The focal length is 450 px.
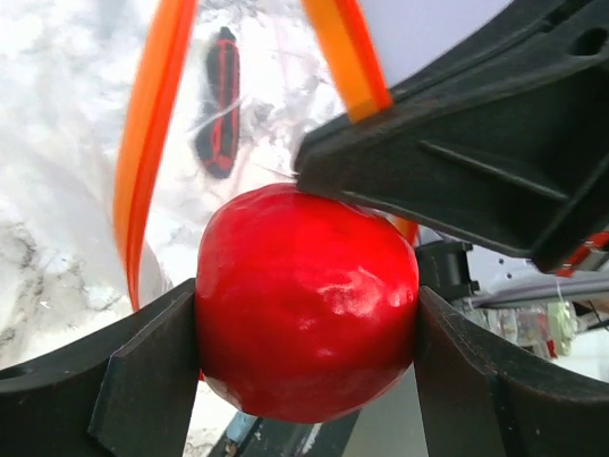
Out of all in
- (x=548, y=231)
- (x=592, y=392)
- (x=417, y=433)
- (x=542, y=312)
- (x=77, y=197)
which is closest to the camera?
(x=592, y=392)

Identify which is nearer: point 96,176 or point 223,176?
point 96,176

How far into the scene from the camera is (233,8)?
0.494 metres

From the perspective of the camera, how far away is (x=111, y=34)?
36.4 centimetres

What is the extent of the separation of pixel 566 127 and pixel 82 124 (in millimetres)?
316

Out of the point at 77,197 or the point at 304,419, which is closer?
the point at 304,419

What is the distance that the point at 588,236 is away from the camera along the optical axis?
0.128 metres

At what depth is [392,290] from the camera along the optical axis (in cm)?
12.0

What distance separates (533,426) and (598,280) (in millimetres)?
859

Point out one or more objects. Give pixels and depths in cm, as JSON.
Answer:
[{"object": "round red fruit", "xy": [305, 302], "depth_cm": 11.3}]

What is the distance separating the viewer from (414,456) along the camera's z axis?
1.991 ft

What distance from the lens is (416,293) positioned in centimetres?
12.9

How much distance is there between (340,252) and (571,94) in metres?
0.076

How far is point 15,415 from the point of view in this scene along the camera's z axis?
56mm

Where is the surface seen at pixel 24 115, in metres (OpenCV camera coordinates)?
(-0.183, -0.074, 0.299)

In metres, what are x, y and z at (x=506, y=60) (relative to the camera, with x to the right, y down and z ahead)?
(0.053, -0.044, 0.114)

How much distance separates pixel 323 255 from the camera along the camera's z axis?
11.6 cm

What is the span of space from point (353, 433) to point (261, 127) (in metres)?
0.367
